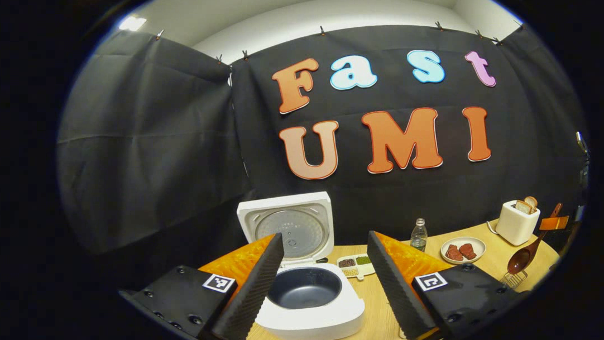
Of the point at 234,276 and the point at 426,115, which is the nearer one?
the point at 234,276

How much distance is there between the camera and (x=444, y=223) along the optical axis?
1.987 ft

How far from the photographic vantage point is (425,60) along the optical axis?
563 mm

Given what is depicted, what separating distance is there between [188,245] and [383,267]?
799 millimetres

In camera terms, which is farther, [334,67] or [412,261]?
[334,67]

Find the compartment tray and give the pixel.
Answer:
(355, 265)

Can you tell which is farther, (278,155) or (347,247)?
(278,155)

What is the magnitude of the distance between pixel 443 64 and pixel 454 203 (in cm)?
79.1

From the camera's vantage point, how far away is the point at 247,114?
1068mm

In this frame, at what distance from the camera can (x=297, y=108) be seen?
90.4 cm

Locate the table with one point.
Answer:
[379,317]

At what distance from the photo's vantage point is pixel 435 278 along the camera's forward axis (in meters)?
0.052

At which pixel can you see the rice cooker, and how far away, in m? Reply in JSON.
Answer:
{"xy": [308, 295], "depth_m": 0.413}

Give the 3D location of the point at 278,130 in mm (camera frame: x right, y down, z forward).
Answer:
(-133, -249, 969)

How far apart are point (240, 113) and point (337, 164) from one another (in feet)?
2.468

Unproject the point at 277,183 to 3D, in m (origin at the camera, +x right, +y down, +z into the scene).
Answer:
(-0.144, 0.090, 1.039)

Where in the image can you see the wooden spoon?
(527, 253)

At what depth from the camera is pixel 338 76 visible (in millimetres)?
774

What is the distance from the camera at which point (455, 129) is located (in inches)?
21.88

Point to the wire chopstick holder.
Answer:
(513,278)

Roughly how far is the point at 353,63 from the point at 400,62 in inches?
9.58

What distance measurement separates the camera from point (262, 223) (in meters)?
0.434
